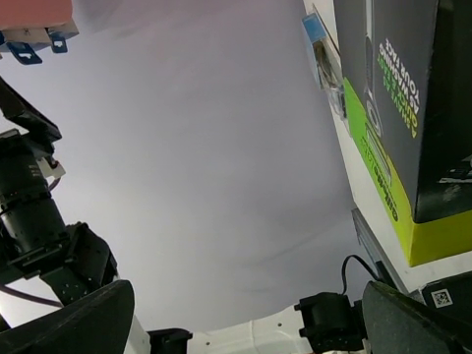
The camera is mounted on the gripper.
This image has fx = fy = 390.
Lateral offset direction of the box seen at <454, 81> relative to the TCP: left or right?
right

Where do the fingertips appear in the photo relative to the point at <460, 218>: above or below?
below

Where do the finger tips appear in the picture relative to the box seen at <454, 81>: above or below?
below

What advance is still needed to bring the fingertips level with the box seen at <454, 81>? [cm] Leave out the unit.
0.8

